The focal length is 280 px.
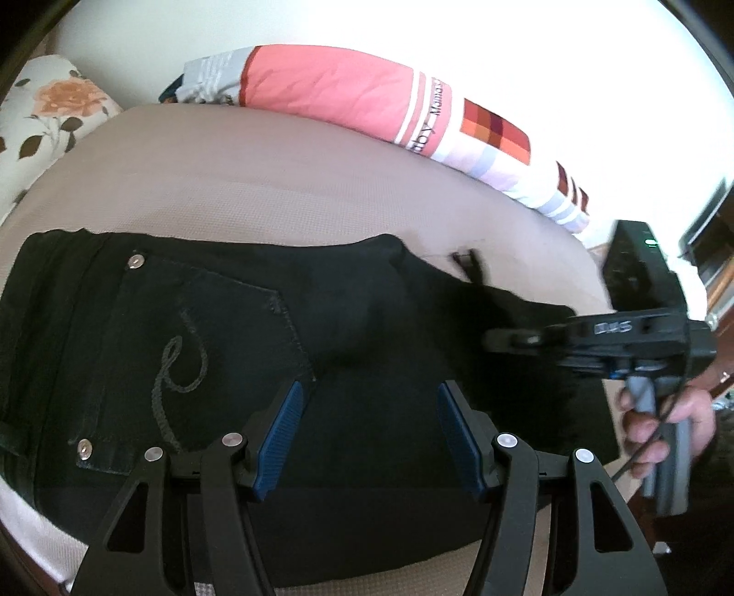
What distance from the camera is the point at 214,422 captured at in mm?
111

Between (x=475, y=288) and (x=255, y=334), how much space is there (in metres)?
0.188

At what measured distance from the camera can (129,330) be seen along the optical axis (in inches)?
4.27

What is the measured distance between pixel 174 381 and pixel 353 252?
0.501ft

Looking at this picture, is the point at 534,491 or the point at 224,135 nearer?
the point at 534,491

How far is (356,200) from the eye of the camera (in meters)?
0.289

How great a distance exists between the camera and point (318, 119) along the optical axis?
405 mm

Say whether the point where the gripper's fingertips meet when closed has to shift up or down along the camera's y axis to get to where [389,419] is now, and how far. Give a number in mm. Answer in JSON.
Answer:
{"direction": "down", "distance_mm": 32}

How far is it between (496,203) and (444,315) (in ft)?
1.210

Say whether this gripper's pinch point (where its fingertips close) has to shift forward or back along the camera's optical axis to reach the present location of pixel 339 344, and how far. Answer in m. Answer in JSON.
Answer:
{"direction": "forward", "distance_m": 0.040}

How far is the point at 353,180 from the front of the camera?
31.2 cm

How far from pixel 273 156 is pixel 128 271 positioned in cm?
23.7

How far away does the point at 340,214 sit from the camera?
0.262 metres

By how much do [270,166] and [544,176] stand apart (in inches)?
20.79

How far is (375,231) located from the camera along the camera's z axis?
267 millimetres

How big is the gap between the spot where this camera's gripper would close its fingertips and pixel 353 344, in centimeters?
4.8

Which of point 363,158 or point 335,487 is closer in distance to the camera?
point 335,487

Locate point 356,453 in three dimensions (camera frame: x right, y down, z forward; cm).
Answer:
(-0.7, 8.0, 14.1)

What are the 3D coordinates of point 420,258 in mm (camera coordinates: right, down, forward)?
(50, -49, 269)

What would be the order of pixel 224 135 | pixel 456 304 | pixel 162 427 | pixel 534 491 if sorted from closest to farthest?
1. pixel 534 491
2. pixel 162 427
3. pixel 456 304
4. pixel 224 135

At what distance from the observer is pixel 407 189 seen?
1.144ft

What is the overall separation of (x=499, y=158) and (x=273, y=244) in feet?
1.505

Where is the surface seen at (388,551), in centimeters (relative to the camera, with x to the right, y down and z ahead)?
(1.0, 12.3, 10.4)

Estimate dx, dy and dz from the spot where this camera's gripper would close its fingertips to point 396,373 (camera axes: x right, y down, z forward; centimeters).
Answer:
(1.8, 0.7, 5.0)

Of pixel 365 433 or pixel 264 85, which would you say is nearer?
pixel 365 433

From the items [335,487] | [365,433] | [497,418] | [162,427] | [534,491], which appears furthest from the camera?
[497,418]

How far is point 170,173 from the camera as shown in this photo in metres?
0.215
